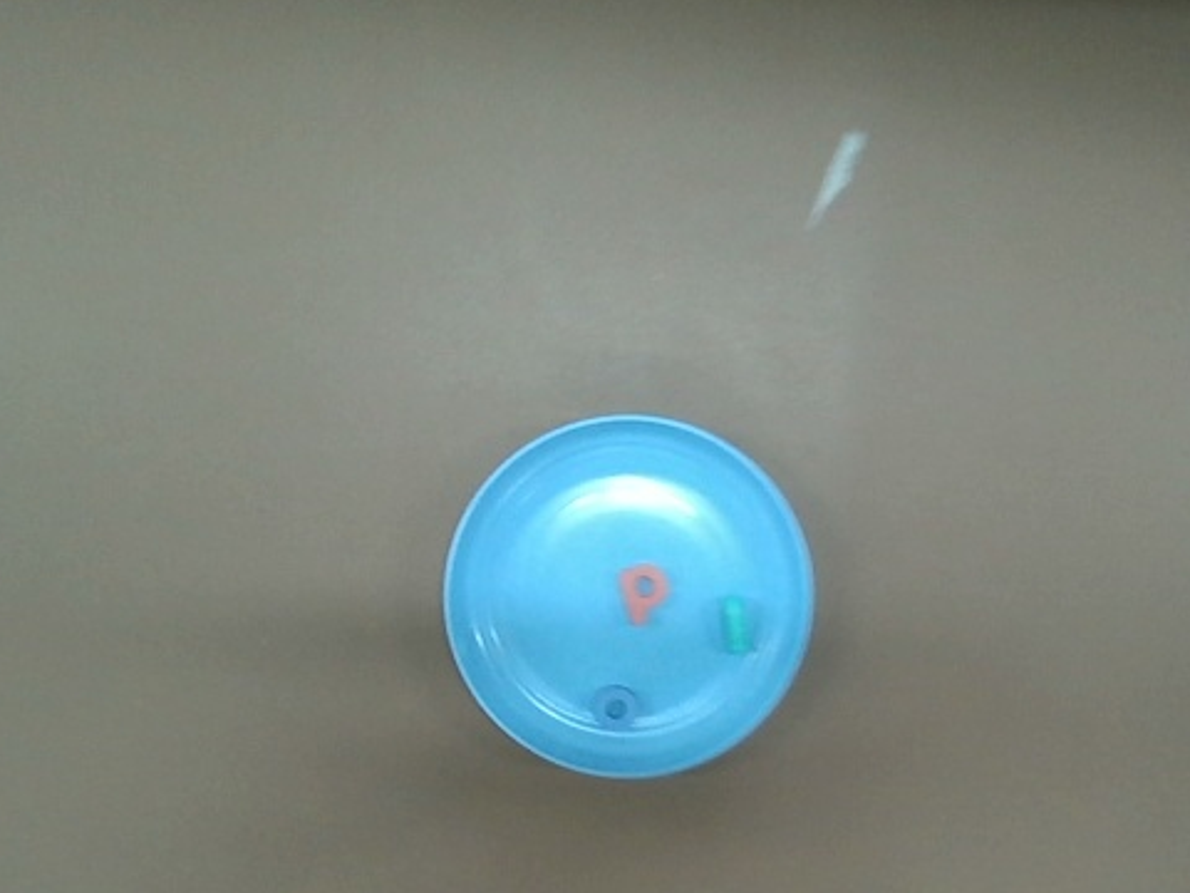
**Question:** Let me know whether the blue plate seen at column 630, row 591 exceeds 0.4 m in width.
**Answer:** nope

